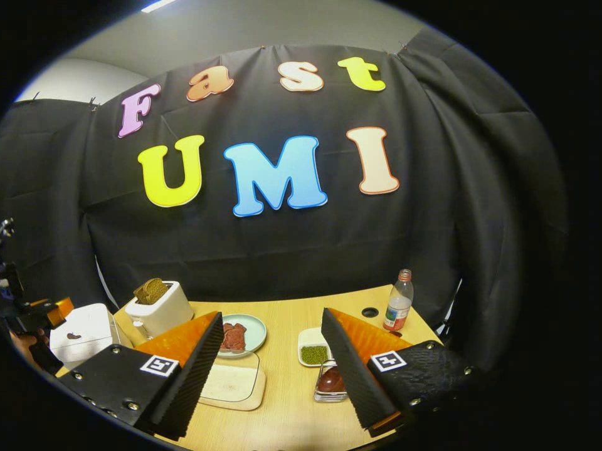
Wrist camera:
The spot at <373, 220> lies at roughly 72.9 centimeters from the camera.
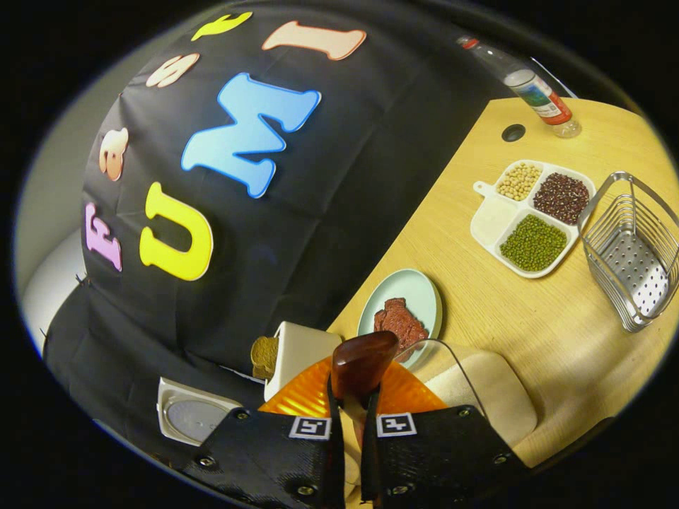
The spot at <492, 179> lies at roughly 29.4 centimeters from the camera.
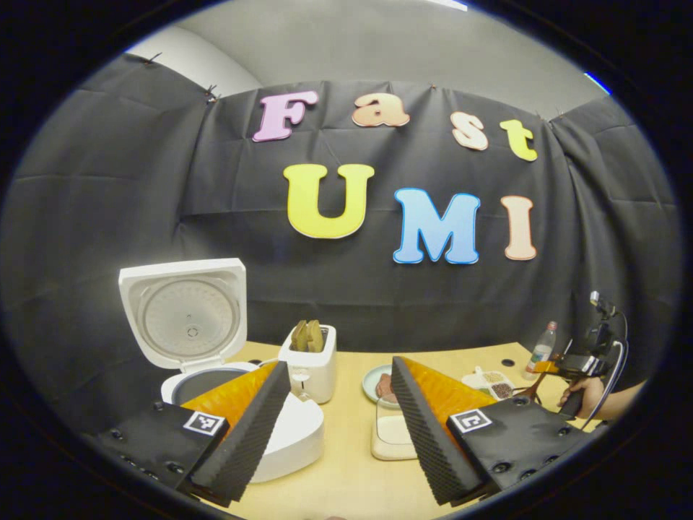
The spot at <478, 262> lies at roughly 83.3 centimeters from the camera.
